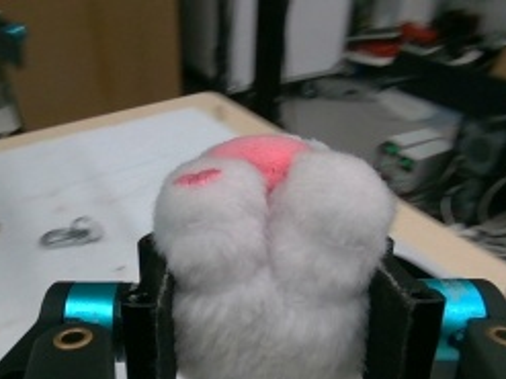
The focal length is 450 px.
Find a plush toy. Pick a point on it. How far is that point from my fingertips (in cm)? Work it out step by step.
Where the fingertips would meet: at (250, 270), depth ≈ 11.2 cm
Plush toy: at (273, 209), depth ≈ 8.1 cm
Forward = object depth - fingertip depth = 8.1 - 11.2 = -3.1 cm
Right of the fingertips ≈ 0.2 cm
Down from the fingertips ≈ -1.3 cm
Distance = √(forward² + right² + down²) = √((-3.1)² + 0.2² + (-1.3)²) = 3.4 cm
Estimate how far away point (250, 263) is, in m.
0.075
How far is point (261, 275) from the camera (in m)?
0.076
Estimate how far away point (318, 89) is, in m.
2.560
